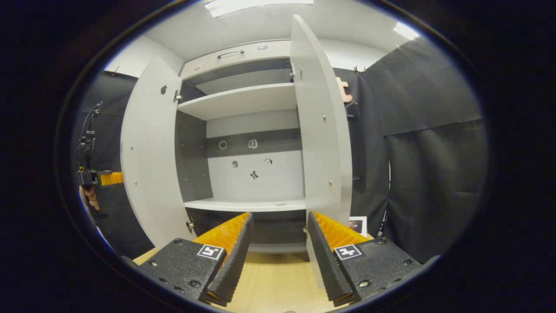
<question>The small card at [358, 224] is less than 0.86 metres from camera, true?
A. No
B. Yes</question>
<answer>B.</answer>
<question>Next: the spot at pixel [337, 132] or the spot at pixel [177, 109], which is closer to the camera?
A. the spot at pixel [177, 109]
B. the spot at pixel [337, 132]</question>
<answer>B.</answer>
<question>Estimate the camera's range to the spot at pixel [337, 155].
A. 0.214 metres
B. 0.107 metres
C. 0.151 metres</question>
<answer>C.</answer>
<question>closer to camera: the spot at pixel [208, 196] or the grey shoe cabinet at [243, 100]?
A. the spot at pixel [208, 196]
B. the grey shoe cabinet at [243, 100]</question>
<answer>B.</answer>
